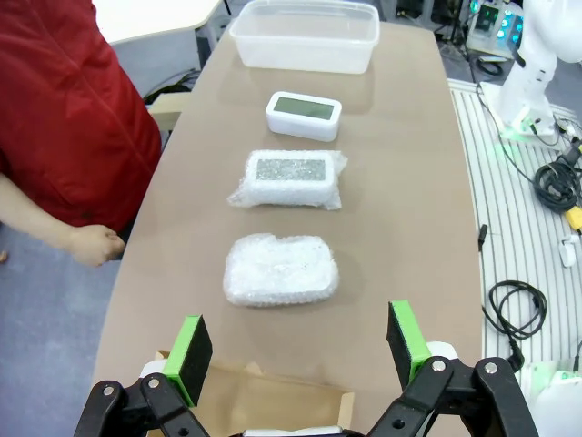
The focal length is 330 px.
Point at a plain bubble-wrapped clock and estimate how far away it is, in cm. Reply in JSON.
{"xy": [280, 269], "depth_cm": 43.5}
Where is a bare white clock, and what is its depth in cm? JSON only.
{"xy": [305, 115], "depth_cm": 58.3}
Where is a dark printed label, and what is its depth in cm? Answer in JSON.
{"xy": [291, 169], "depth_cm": 51.6}
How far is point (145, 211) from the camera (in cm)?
56.0
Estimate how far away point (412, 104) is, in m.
0.650
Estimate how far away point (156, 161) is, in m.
0.801
